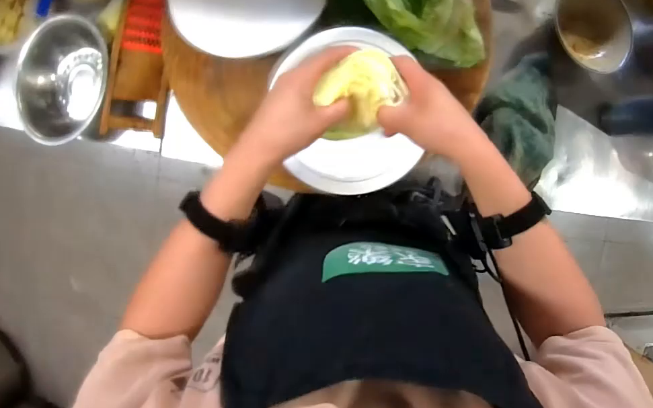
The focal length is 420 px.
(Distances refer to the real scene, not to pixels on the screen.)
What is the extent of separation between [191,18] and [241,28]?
0.263ft

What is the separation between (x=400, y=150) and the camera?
1.633 feet

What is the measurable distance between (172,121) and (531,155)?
594 millimetres

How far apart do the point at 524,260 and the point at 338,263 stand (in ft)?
0.574

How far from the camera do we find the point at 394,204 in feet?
1.725

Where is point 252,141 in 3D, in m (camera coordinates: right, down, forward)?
(-0.066, -0.055, 0.362)

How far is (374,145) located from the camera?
0.509 meters

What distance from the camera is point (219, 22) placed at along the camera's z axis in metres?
0.490

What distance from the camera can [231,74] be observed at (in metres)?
0.543

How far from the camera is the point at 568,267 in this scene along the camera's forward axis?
340mm

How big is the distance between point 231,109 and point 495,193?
14.10 inches

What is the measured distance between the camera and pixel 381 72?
1.306 feet

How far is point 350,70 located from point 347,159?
138mm

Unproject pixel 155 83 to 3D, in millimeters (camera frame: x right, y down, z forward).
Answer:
(-278, -186, 602)

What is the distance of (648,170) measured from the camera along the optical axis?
2.122ft

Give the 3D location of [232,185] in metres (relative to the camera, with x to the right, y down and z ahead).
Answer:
(-0.083, -0.015, 0.357)

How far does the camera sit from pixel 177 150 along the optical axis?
2.146 feet
